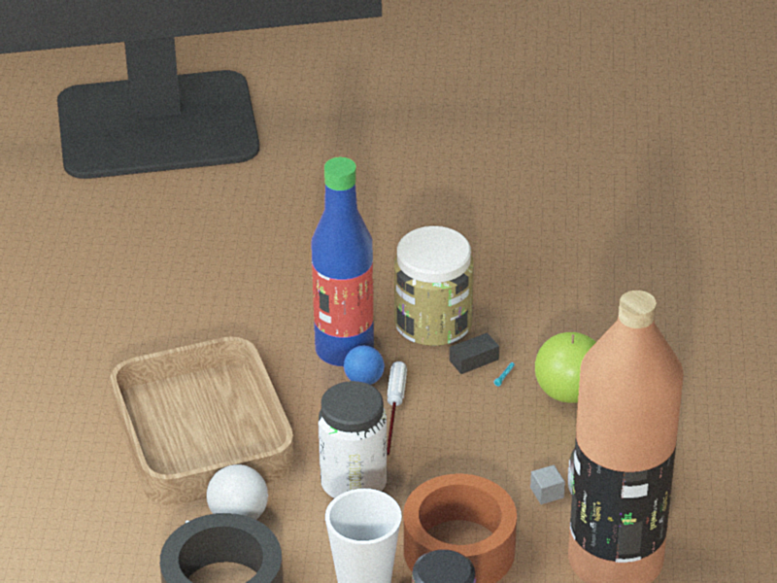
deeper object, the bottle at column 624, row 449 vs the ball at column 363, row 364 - The ball.
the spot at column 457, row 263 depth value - 7.5 ft.
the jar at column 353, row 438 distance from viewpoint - 7.0 ft.
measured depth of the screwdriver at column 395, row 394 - 7.5 ft.
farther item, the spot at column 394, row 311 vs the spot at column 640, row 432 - The spot at column 394, row 311.
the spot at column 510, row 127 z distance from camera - 8.6 ft.
